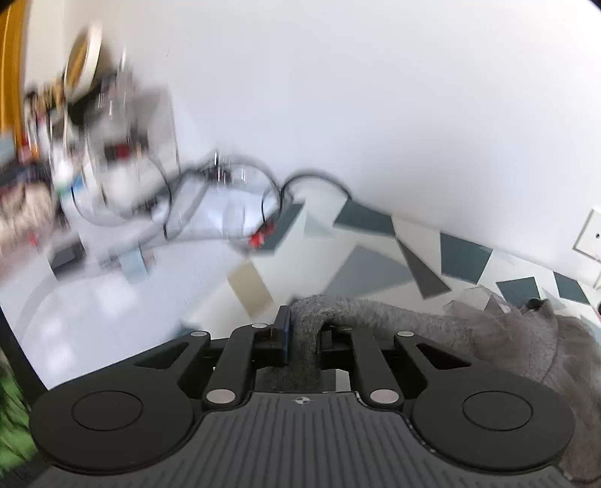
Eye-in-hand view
I need to know which of the point at 283,86 and the point at 257,174 is farther from the camera. the point at 257,174
Camera distance of the point at 129,329? 26.1 cm
The point at 178,460 — depth? 3.7 cm
Guess how far the point at 326,214 is from the lens. 45.4 cm
Estimate depth: the point at 376,184. 47.6 cm
I want to know how far the point at 220,123 is from the camera. 52.1 cm
Distance of the point at 257,174 relative to the point at 326,214? 17.5 cm
